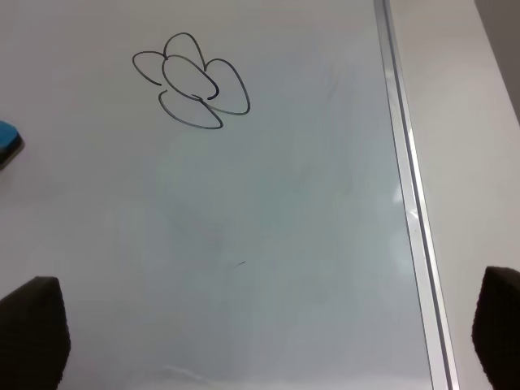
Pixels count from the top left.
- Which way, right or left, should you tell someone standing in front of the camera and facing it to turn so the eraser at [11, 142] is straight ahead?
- Right
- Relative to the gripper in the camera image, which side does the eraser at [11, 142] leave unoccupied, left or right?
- Right
